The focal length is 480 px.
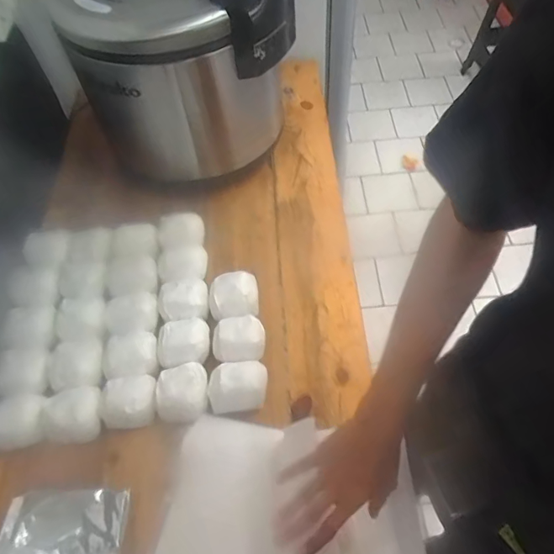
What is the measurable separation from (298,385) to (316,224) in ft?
1.03

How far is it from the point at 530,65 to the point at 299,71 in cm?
78.0

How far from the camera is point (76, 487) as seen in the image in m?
0.67

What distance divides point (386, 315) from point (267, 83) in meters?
0.95

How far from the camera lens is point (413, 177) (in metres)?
1.75

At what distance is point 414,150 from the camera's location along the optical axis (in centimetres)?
177.1

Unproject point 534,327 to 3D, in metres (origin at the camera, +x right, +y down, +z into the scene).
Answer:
(0.237, 0.046, 0.436)

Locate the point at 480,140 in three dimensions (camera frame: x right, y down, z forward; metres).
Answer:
(0.174, -0.116, 0.398)

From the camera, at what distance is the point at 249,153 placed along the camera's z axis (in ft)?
2.91

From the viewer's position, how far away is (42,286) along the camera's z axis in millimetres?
801

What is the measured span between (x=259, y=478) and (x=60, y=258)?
1.592 feet

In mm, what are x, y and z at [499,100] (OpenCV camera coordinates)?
(183, -145, 381)

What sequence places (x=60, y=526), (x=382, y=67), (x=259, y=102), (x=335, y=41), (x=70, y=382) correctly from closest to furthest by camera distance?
1. (x=60, y=526)
2. (x=70, y=382)
3. (x=259, y=102)
4. (x=335, y=41)
5. (x=382, y=67)

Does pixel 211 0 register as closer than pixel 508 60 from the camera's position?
No

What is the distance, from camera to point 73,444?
69.1 cm

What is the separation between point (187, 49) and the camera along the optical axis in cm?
67.4

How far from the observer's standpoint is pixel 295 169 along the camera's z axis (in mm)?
946

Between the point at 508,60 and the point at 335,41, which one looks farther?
the point at 335,41

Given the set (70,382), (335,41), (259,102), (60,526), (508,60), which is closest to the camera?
(508,60)

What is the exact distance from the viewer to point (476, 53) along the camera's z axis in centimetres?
190.5

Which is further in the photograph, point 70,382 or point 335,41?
point 335,41

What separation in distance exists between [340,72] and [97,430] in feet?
3.25

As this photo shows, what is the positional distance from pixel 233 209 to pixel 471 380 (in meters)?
0.57
